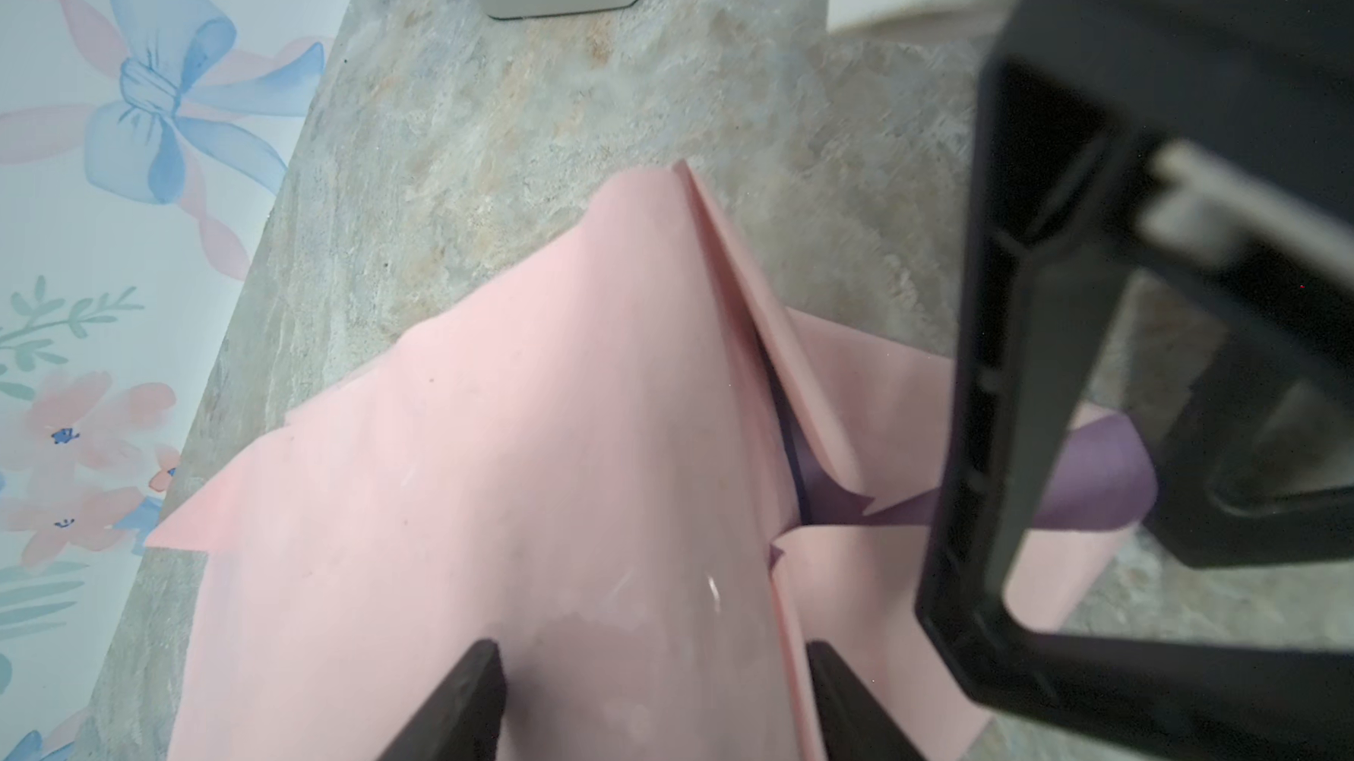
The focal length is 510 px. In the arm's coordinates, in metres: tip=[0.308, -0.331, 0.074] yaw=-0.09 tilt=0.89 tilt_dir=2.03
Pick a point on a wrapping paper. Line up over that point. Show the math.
Wrapping paper: pixel (432, 459)
Where the gripper would land: (766, 612)
Gap right in the image: about -0.060 m
Gap up in the image: about 0.037 m
Image right, in the arm's axes = (cos(yaw), sin(yaw)) = (cos(-0.09), sin(-0.09)) = (0.996, -0.090)
Image up, in the arm's axes = (-sin(yaw), cos(yaw)) = (0.090, 0.996)
Move = gap right * image right + gap up * image up = -0.060 * (0.996, -0.090) + 0.037 * (0.090, 0.996) = (-0.056, 0.042) m
Target = tip + move = (0.308, -0.331) + (-0.056, 0.042) = (0.252, -0.289) m
Length of the move = sqrt((-0.056)^2 + 0.042^2) = 0.070 m
Lined up already (within 0.02 m)? 0.070 >= 0.02, so no
